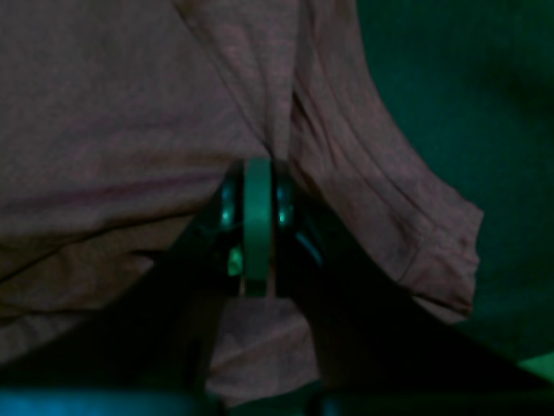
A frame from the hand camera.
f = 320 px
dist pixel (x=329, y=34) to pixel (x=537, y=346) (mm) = 181
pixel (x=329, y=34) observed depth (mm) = 130
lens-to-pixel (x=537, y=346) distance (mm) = 162
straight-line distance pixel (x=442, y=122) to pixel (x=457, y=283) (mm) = 75
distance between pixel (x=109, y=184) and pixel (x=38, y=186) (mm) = 32
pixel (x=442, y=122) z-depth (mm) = 137
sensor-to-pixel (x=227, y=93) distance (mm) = 133
